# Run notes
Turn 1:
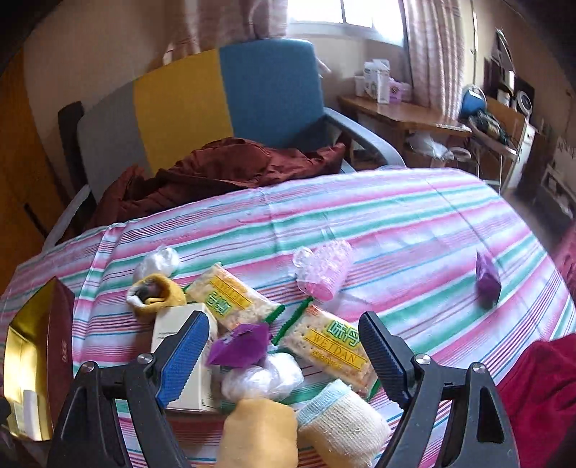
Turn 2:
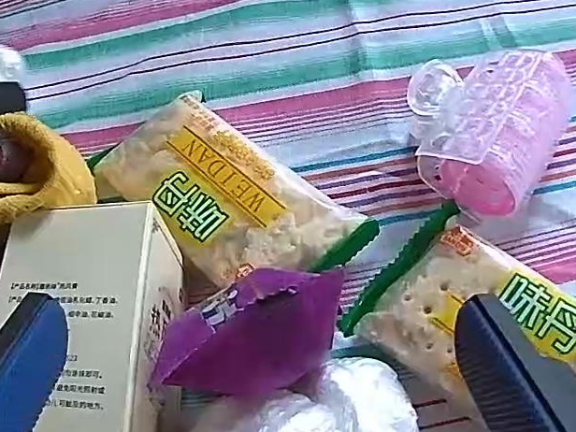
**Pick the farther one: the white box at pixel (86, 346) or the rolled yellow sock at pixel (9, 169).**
rolled yellow sock

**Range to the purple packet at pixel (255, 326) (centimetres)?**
14.4

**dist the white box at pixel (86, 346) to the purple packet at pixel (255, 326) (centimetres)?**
5.0

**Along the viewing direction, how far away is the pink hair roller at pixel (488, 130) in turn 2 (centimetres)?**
19.8

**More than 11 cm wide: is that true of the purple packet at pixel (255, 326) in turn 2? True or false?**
false

